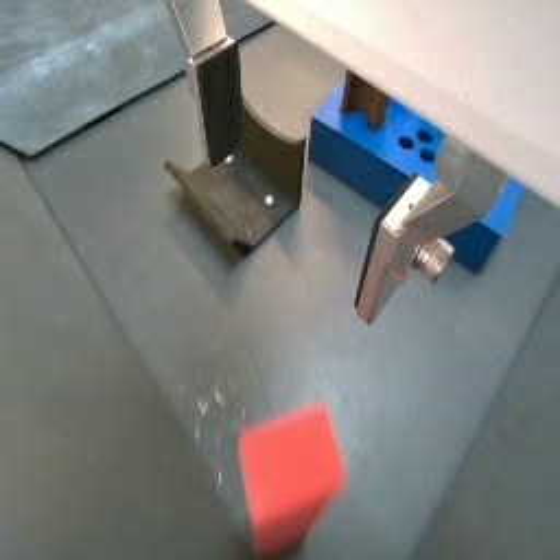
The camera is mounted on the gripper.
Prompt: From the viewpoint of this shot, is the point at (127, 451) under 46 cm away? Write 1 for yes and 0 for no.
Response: 1

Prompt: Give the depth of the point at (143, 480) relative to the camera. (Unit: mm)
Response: 236 mm

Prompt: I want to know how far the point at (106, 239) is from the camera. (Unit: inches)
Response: 15.1 in

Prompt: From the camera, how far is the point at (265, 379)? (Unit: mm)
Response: 317 mm

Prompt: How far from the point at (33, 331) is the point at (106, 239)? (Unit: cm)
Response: 13.5 cm

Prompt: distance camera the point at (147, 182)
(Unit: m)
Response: 0.426 m

